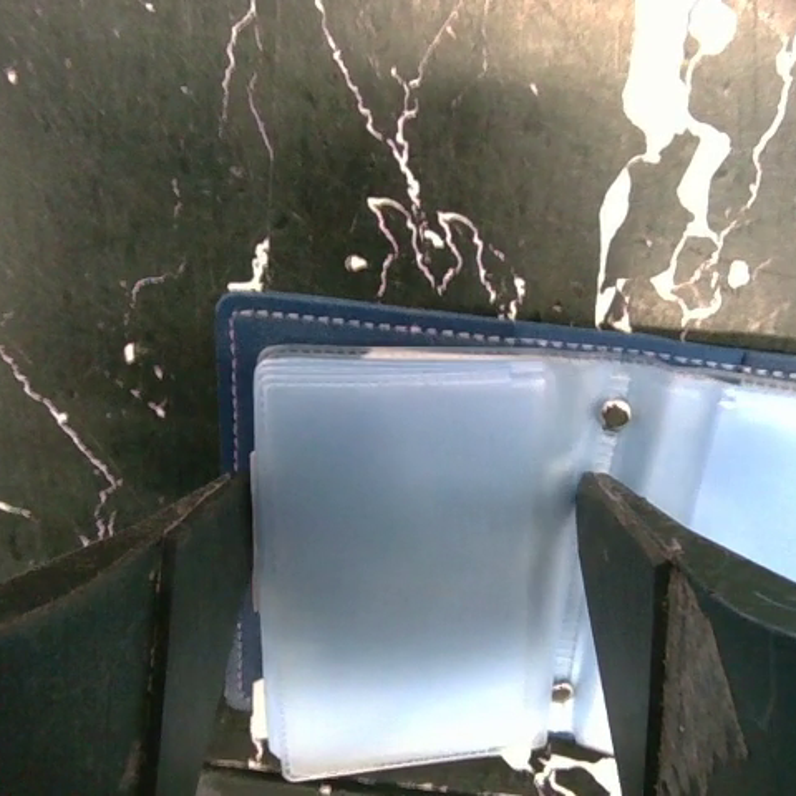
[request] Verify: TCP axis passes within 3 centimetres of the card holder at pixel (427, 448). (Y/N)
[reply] Y
